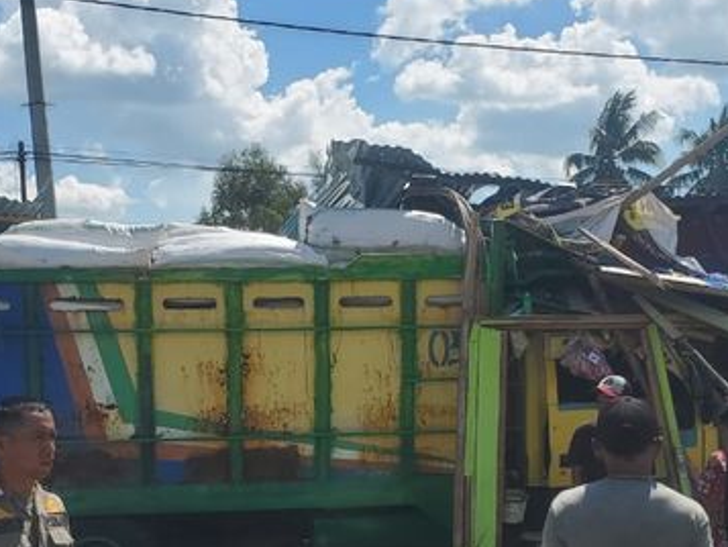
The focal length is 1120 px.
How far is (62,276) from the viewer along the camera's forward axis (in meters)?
7.47

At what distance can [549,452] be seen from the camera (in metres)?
7.54

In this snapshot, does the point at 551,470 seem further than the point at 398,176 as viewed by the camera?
No

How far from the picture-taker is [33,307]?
749cm

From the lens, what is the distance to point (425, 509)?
7.73 metres

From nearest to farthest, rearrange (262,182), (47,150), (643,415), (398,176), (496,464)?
(643,415)
(496,464)
(398,176)
(47,150)
(262,182)

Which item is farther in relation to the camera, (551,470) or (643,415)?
(551,470)

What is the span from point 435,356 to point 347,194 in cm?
370

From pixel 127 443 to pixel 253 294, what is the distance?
1.34 metres

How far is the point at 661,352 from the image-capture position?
742cm

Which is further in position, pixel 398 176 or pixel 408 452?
pixel 398 176

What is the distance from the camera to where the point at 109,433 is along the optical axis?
755 centimetres

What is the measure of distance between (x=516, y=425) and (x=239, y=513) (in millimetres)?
2108

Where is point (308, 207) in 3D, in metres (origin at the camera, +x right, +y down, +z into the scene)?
(-0.41, -0.49, 8.45)

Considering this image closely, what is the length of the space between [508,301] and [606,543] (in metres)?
5.03

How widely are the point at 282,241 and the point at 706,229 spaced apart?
19.9 feet

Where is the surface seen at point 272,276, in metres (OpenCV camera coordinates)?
(-0.62, 0.02, 7.58)

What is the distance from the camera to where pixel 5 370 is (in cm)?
747

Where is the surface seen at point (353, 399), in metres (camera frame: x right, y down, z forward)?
(-0.07, 0.87, 7.71)

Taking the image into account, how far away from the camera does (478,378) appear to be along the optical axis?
7386 mm

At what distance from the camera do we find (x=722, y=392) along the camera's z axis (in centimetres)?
732

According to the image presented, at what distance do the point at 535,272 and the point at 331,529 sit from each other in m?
2.33

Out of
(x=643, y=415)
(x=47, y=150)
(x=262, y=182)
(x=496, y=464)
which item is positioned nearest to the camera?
(x=643, y=415)
